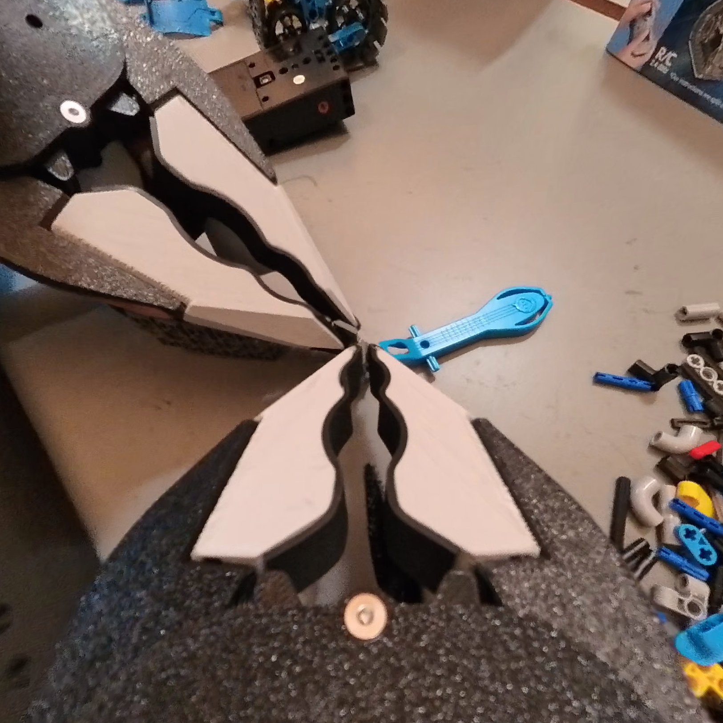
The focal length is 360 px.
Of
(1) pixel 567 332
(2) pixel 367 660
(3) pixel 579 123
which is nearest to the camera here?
(2) pixel 367 660

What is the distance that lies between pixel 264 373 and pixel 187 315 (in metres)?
0.07

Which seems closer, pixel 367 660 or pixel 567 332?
pixel 367 660

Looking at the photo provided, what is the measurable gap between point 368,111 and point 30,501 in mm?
312

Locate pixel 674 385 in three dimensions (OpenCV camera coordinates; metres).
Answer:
(0.155, 0.012, 0.172)

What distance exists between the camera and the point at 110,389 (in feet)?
0.64

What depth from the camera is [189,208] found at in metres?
0.14

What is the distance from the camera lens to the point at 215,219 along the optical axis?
15.3 centimetres

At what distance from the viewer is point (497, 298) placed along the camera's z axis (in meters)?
0.19

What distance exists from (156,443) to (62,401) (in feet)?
0.20

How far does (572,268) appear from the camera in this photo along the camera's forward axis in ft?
0.68

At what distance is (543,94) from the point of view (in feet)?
0.90

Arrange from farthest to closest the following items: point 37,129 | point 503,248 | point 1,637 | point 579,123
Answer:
point 579,123 → point 503,248 → point 1,637 → point 37,129

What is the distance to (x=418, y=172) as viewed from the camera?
0.815 ft

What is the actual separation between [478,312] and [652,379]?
0.09m

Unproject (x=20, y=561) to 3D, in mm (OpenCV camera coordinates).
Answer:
(-136, 81, 141)

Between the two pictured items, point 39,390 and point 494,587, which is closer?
point 494,587

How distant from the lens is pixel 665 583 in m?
0.14

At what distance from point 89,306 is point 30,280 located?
0.155 ft

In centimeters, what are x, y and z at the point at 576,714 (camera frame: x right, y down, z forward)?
(2.6, 4.2, 3.9)

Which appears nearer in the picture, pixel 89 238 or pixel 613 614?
pixel 613 614

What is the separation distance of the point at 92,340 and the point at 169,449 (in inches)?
3.33

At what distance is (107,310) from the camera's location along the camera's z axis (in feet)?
0.71
